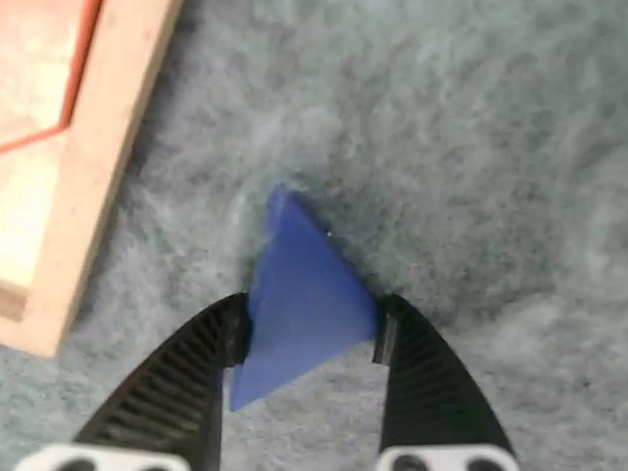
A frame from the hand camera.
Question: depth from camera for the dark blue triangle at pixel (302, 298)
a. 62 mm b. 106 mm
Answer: b

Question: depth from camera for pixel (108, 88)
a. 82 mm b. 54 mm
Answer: a

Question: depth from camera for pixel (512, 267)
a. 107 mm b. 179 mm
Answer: a

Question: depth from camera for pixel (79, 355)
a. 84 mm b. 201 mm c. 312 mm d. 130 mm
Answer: d

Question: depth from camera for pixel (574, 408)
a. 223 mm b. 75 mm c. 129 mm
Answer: c

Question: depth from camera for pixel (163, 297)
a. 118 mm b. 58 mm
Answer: a

